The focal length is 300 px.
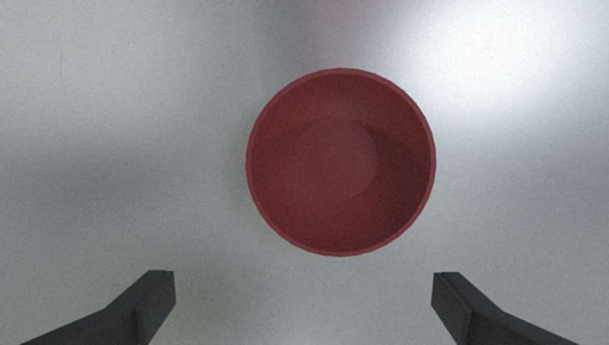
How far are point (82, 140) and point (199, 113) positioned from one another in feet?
0.285

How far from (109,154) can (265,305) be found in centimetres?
15.7

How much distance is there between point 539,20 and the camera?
188 mm

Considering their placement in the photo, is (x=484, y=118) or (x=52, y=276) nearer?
(x=484, y=118)

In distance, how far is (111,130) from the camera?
208mm

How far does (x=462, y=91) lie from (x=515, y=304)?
15.9cm

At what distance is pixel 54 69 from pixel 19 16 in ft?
0.128

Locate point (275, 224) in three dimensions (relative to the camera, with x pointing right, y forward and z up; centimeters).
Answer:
(-1.7, 17.3, -3.0)

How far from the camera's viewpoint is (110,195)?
0.706 ft

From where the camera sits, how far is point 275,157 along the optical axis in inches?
7.57

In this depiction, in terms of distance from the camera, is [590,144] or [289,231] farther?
[590,144]

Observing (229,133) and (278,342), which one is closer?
(229,133)

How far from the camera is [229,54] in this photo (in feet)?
0.649

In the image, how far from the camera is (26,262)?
22.5 cm

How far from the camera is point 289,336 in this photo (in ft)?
0.745

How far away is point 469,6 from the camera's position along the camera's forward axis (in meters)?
0.189

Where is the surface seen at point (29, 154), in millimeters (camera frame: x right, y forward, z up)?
(-198, 213, 13)
